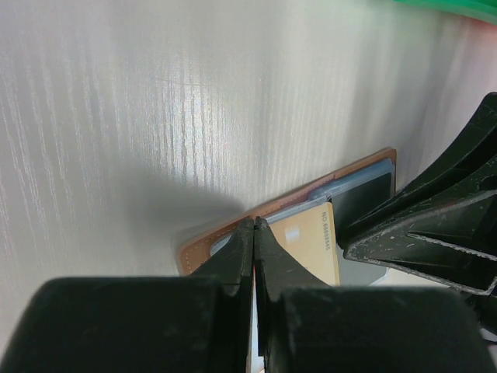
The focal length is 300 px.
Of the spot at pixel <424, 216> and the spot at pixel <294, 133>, the spot at pixel <294, 133> is lower.
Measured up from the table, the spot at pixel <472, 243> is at 0.064 metres.
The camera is 0.119 metres above the table.
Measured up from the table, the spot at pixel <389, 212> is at 0.027 metres.
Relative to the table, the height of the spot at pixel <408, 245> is 0.042 metres.
